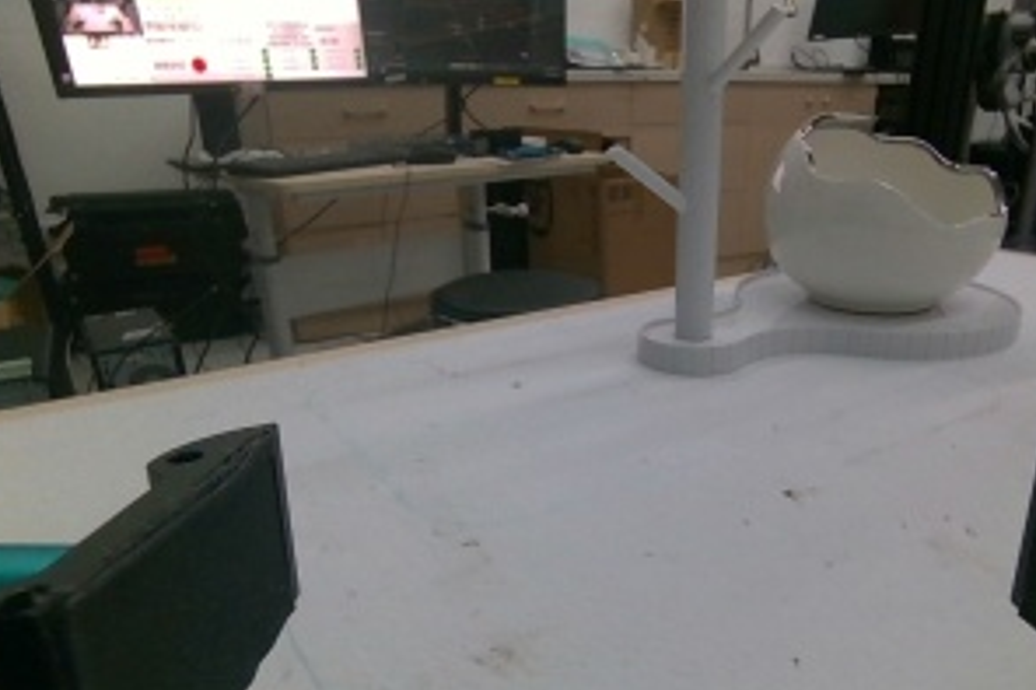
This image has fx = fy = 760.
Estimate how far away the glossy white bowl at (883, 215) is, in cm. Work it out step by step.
True span ≈ 12.5 cm
Edges: (770, 183), (982, 265)
Span in the image = √((982 - 770)² + (265 - 183)²) = 227 px
Distance = focal length × true span / span in the image = 760 × 12.5 / 227 = 41.9 cm
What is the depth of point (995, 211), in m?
0.42
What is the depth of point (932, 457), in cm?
30.3
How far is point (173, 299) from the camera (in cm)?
248.2
